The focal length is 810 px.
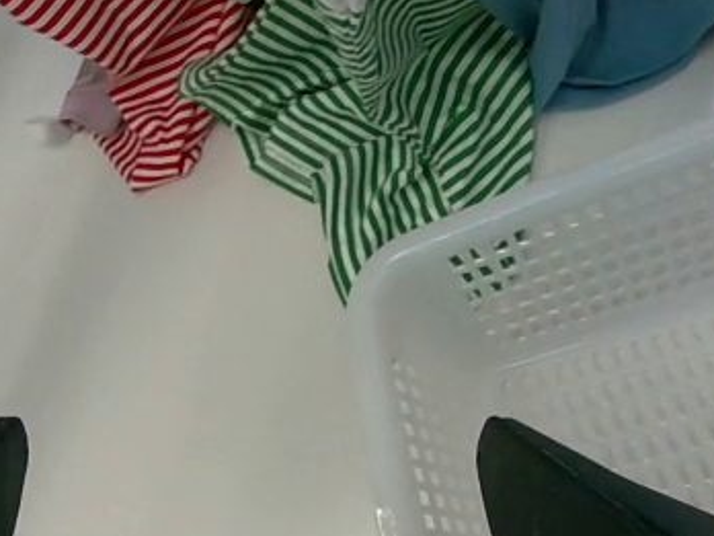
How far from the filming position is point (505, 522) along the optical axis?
0.135 meters

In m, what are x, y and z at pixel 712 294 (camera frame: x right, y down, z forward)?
(0.172, 0.014, 0.414)

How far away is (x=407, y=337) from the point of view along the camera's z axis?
0.382 m

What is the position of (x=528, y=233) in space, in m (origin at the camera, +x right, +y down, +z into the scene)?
(0.075, -0.015, 0.373)

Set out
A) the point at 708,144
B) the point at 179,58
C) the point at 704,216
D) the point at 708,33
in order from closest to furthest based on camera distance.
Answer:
1. the point at 708,144
2. the point at 704,216
3. the point at 708,33
4. the point at 179,58

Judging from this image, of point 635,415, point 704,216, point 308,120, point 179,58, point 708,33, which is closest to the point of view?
point 704,216

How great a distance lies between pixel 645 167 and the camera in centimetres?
35.3

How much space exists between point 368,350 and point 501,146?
183mm

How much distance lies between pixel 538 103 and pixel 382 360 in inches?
7.87

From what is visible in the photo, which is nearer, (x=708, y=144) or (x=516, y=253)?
(x=708, y=144)

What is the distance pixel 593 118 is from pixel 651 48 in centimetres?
4.6

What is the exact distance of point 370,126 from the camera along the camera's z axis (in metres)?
0.520

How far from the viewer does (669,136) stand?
0.353 m

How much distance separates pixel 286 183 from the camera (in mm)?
544

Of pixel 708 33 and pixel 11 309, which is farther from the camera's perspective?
pixel 11 309

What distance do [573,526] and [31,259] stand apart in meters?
0.587

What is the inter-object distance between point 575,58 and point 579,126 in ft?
0.126

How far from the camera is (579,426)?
41.6 centimetres

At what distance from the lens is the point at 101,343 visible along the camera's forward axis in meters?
0.558

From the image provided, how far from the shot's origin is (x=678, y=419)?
1.321 feet

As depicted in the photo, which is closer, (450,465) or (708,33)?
(450,465)

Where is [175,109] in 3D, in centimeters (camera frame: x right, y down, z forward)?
(-13.0, -11.3, 57.4)
